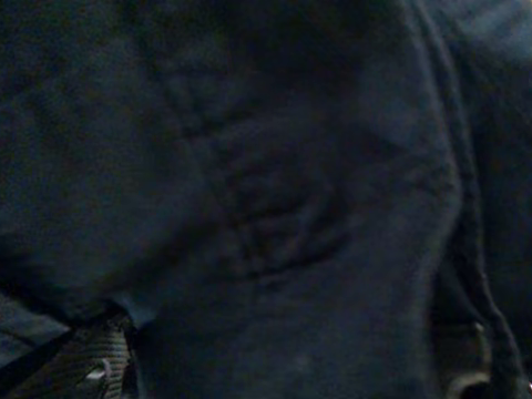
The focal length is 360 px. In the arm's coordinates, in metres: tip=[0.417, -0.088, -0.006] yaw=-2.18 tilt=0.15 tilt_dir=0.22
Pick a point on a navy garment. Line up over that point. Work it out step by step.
Navy garment: pixel (328, 177)
Spot straight below the gripper: (302, 301)
Error right in the image ≈ 0.006 m
Error up in the image ≈ 0.033 m
Image right, in the arm's axes = (cos(yaw), sin(yaw)) = (cos(-2.18), sin(-2.18)) = (-0.572, -0.820)
Image up, in the arm's axes = (-sin(yaw), cos(yaw)) = (0.820, -0.572)
Move = error right × image right + error up × image up = 0.006 × (-0.572, -0.820) + 0.033 × (0.820, -0.572) = (0.024, -0.024) m
Target = tip + move = (0.417, -0.088) + (0.024, -0.024) = (0.441, -0.112) m
Distance to move = √(0.024² + (-0.024)²) = 0.034 m
Lined up to begin with (within 0.02 m)? 0.034 ≥ 0.02, so no
